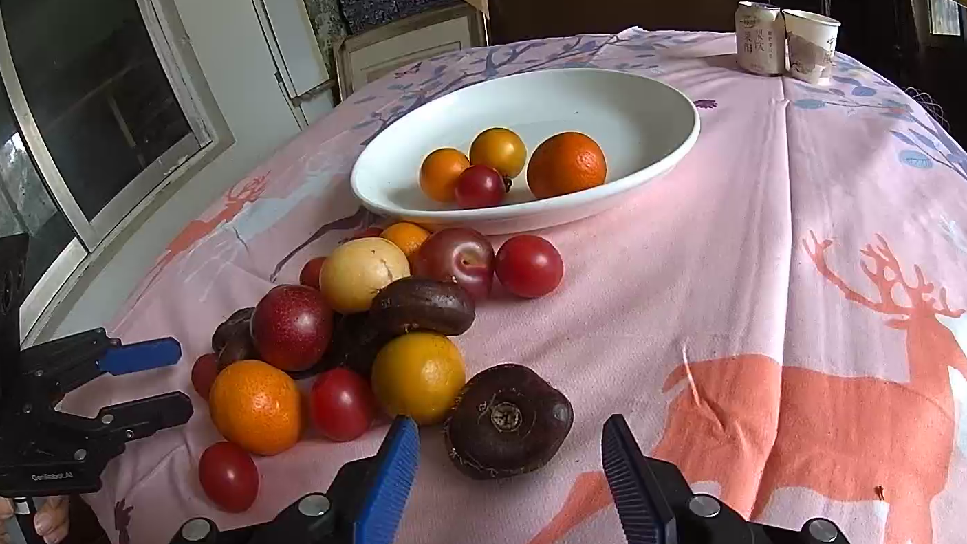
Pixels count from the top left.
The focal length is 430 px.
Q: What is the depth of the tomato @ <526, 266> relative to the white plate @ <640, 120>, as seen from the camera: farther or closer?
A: closer
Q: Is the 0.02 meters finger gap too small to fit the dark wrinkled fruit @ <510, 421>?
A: yep
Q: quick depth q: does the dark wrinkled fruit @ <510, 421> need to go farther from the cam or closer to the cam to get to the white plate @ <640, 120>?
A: farther
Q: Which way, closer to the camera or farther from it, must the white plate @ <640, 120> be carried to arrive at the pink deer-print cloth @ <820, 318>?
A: closer
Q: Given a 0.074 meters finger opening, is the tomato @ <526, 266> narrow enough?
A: yep
